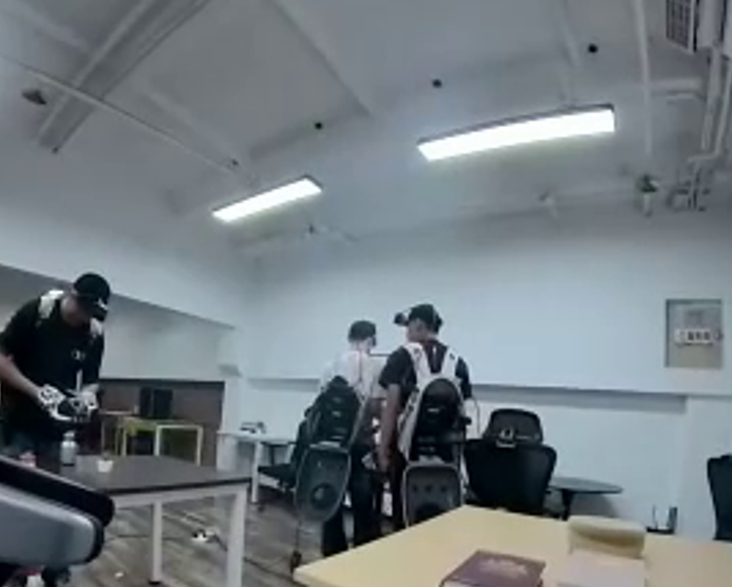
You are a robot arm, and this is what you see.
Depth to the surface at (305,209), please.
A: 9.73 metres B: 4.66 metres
B
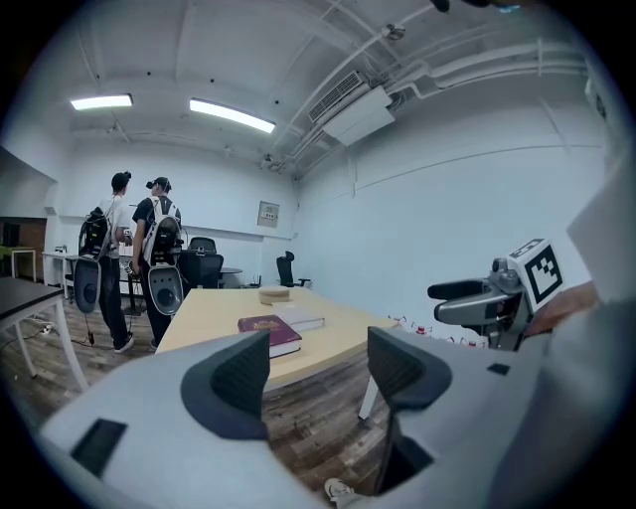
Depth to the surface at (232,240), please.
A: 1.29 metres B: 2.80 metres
B
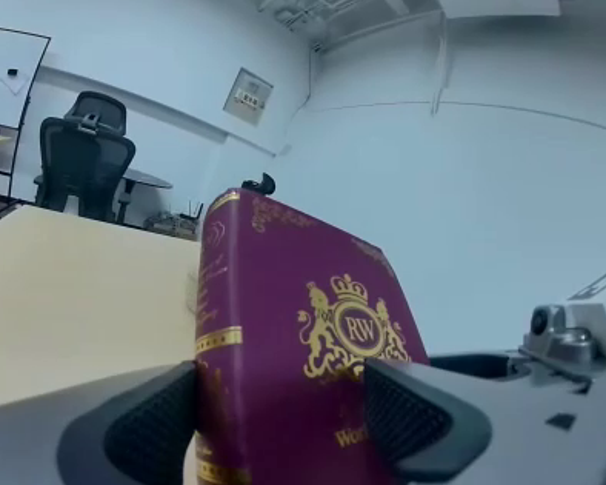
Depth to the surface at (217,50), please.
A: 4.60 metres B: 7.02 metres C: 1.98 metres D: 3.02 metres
C
